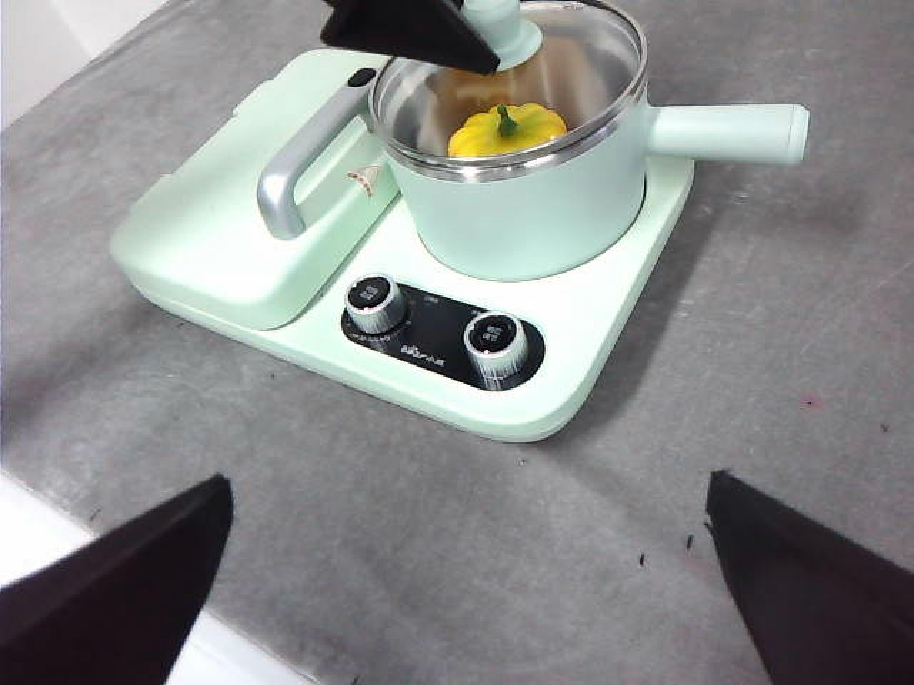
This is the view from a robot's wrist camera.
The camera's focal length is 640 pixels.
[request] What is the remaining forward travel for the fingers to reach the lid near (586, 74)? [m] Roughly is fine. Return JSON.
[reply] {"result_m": 0.31}
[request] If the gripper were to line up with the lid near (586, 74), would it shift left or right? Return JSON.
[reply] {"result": "right"}
